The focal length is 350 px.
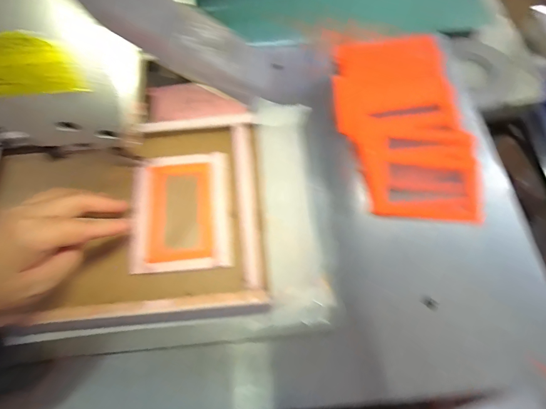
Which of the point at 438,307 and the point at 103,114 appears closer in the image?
the point at 103,114

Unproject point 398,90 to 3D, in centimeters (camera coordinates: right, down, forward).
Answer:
(13.9, -12.7, 39.6)

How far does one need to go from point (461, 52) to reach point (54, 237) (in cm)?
64.9

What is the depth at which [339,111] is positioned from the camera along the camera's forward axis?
390 mm

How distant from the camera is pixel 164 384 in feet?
0.936

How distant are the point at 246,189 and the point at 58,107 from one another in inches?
7.06

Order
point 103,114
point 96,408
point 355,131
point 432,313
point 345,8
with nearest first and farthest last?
point 103,114 → point 96,408 → point 432,313 → point 355,131 → point 345,8

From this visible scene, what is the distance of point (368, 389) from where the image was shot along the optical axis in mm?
290

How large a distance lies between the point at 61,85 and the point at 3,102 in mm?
37

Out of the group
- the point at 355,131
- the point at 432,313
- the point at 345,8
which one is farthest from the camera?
the point at 345,8

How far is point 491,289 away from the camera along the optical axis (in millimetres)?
314

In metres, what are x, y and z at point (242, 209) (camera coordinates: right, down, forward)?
(-0.030, 0.005, 0.339)

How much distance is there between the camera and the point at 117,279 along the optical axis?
1.025ft

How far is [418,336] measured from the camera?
0.314m

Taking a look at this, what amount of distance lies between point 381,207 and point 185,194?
19.6 cm

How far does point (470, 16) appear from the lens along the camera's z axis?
0.559 m

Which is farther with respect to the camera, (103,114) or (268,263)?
(268,263)

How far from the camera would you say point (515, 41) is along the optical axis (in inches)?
23.31

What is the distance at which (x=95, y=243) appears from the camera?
31.1cm

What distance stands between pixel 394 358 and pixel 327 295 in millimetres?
76

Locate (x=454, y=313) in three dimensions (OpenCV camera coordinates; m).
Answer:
(0.160, 0.097, 0.316)

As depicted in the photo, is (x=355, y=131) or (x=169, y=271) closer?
(x=169, y=271)

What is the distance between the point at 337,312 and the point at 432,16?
1.646 ft
